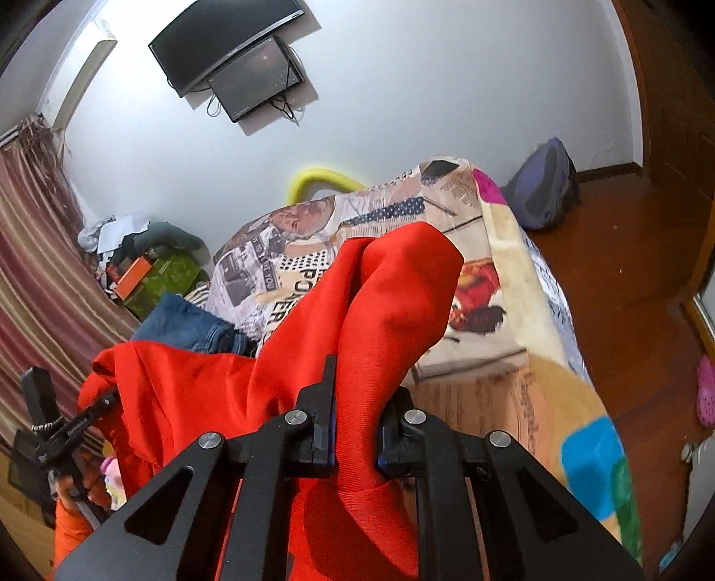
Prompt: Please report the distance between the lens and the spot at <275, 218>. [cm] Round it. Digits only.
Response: 72

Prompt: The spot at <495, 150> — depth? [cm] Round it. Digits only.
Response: 111

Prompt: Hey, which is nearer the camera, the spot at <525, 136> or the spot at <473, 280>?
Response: spot at <473, 280>

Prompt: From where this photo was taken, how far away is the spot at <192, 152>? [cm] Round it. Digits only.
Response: 118

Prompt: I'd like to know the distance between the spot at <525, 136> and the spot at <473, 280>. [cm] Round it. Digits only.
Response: 120

